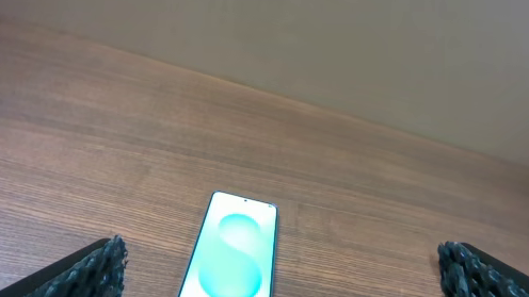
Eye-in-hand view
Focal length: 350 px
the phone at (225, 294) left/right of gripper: Left.
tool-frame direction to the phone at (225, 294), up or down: Down.
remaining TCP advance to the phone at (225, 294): 11.0 centimeters.
